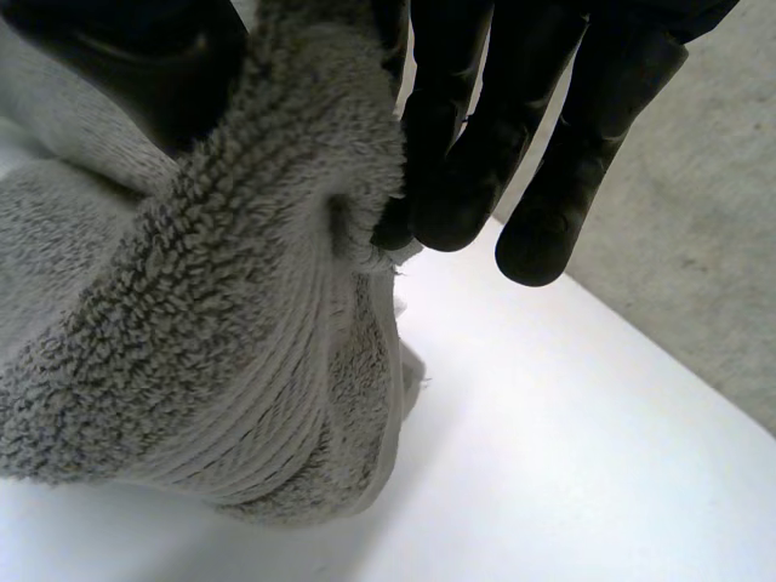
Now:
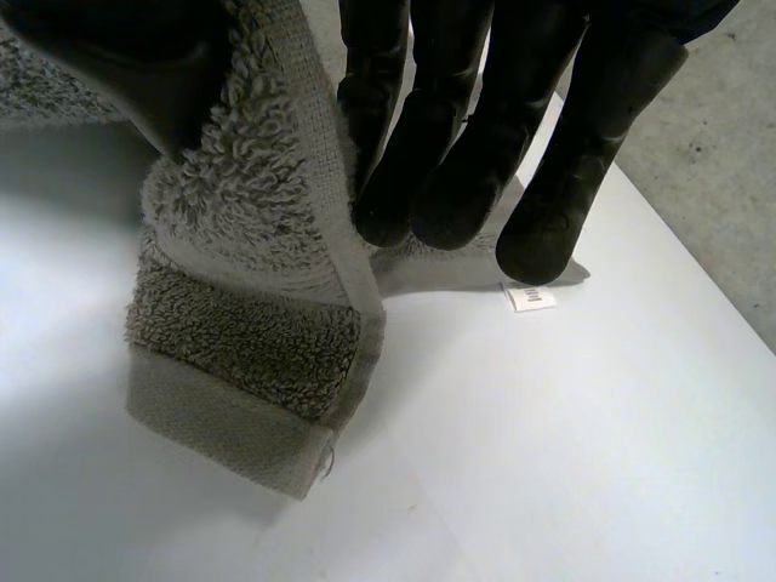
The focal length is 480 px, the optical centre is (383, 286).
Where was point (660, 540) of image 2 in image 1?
[571, 537]
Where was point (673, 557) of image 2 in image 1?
[586, 548]
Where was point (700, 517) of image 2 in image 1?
[606, 506]
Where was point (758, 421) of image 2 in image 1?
[648, 405]
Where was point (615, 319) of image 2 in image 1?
[502, 350]
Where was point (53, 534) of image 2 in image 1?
out of view
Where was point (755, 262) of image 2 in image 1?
[616, 269]
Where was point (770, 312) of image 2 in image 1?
[640, 307]
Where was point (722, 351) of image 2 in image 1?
[607, 352]
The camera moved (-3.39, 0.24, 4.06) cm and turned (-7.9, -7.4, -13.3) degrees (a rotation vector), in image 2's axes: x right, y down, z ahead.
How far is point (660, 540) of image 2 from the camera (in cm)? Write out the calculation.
Match in image 1: (571, 537)
Lens distortion: small
Without the rotation = (571, 537) rotated by (7.9, 7.4, 13.3) degrees = (575, 511)
Parallax in x = 575 − 660 = -85 px
Pixels from centre = 575 − 383 = 192 px
Depth = (focal length × move right − pixels from centre × move ahead) ÷ parallax = (480 × (-3.39) − 192 × 4.06) ÷ (-85) = (-1627.2 − 779.52) ÷ (-85) = -2406.72 ÷ (-85) = 28.3 cm
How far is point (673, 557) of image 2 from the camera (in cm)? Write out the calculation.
Match in image 1: (586, 548)
Lens distortion: small
Without the rotation = (586, 548) rotated by (7.9, 7.4, 13.3) degrees = (586, 525)
Parallax in x = 586 − 673 = -87 px
Pixels from centre = 586 − 383 = 203 px
Depth = (focal length × move right − pixels from centre × move ahead) ÷ parallax = (480 × (-3.39) − 203 × 4.06) ÷ (-87) = (-1627.2 − 824.18) ÷ (-87) = -2451.38 ÷ (-87) = 28.2 cm
